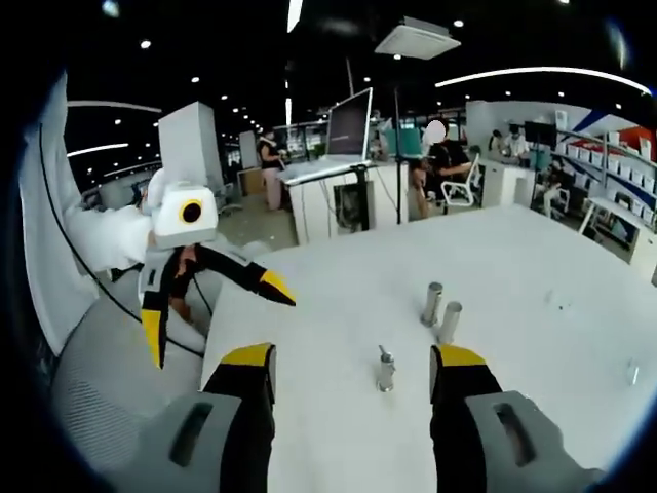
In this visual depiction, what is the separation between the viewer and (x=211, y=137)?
13.327 ft

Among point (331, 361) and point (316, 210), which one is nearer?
point (331, 361)

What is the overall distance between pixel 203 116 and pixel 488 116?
640.1 cm

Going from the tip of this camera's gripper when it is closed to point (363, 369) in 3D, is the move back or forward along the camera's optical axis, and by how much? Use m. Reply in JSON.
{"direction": "forward", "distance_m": 0.112}

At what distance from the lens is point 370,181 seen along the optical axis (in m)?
2.125

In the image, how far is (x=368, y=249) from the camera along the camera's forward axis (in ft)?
1.686

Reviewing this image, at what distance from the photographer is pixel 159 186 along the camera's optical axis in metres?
0.158

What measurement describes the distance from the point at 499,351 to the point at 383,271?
26.5cm

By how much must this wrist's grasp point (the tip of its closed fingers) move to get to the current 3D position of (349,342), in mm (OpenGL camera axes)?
(6, -63, -154)

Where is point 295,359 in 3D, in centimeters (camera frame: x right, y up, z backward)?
(-6.2, -14.4, -25.8)

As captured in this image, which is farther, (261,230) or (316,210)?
(261,230)

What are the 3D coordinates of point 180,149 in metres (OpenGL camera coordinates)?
(-3.426, 2.155, -3.280)

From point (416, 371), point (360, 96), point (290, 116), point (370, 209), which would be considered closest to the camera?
point (416, 371)

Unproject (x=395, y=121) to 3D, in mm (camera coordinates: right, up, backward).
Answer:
(462, 1114, -1597)

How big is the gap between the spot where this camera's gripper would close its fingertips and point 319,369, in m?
0.149

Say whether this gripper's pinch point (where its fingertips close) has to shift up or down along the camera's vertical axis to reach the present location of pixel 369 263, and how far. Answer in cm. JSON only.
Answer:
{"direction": "up", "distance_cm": 3.6}

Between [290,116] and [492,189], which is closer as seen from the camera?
[492,189]

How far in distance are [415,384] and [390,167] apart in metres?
2.072

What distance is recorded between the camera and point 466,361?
0.080m

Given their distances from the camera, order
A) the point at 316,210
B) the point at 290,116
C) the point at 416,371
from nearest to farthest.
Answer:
the point at 416,371, the point at 316,210, the point at 290,116

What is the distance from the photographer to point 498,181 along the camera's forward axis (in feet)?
8.404

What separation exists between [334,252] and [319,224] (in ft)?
5.037

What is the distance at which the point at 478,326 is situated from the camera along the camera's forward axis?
26.4 centimetres

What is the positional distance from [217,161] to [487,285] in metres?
5.719

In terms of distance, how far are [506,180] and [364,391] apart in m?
3.594

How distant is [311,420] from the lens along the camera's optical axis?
0.179 m

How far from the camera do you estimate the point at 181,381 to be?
0.200m
